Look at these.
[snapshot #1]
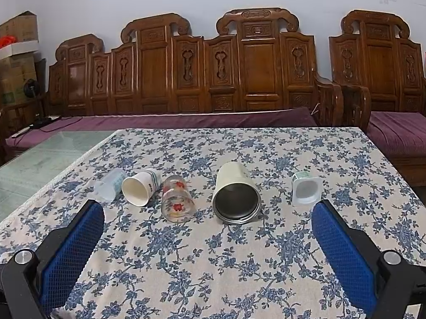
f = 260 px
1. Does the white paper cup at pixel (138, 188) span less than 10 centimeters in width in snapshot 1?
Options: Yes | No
Yes
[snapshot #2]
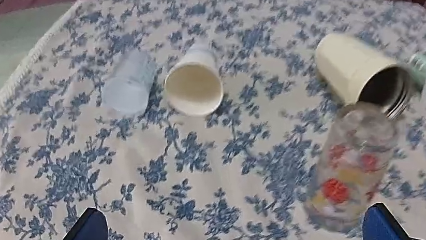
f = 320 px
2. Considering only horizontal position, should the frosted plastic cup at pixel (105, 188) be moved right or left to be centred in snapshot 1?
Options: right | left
right
